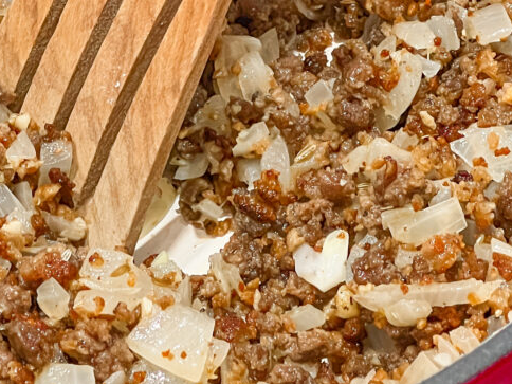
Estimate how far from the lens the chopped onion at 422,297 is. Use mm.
about 404 mm
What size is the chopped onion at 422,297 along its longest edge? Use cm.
about 2.9 cm
